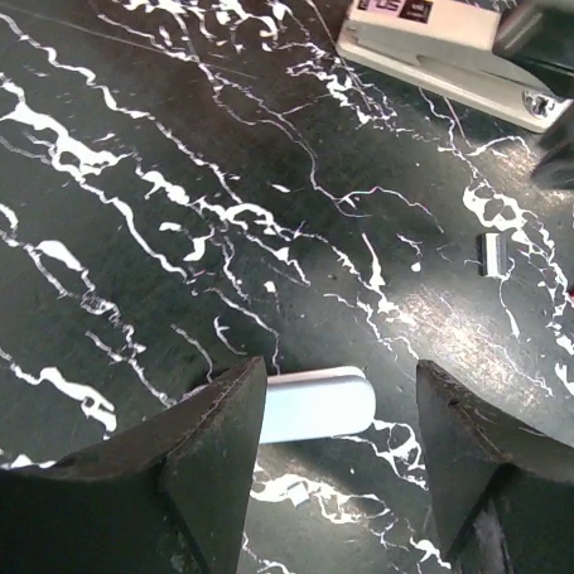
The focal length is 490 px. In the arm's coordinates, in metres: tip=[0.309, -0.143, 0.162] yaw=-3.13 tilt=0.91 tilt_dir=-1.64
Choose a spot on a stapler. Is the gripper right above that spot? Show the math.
Stapler: pixel (512, 63)
Going straight down, the gripper lands at: (313, 348)
Gap right in the picture ≈ 0.103 m
Gap up in the picture ≈ 0.157 m
Picture right, in the arm's axes = (cos(yaw), sin(yaw)) = (cos(-3.13), sin(-3.13)) = (-1.000, -0.012)
Picture up, in the arm's axes = (-sin(yaw), cos(yaw)) = (0.012, -1.000)
Move = gap right × picture right + gap up × picture up = 0.103 × (-1.000, -0.012) + 0.157 × (0.012, -1.000) = (-0.101, -0.158) m
Goal = tip + move = (0.309, -0.143) + (-0.101, -0.158) = (0.208, -0.301) m
Distance to move = √((-0.101)² + (-0.158)²) = 0.188 m
Lined up (within 0.02 m)? 0.188 ≥ 0.02, so no
